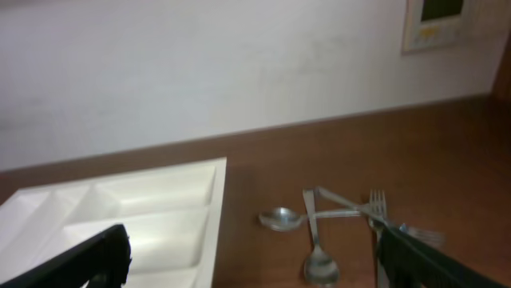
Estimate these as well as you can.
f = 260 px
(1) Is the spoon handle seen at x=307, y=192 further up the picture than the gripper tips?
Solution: Yes.
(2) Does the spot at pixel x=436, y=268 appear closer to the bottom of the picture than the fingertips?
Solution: Yes.
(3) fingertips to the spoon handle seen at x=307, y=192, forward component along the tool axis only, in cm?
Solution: It's 29.5 centimetres.
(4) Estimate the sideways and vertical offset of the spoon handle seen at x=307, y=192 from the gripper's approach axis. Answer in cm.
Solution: Move 9.1 centimetres to the right and 18.8 centimetres down.
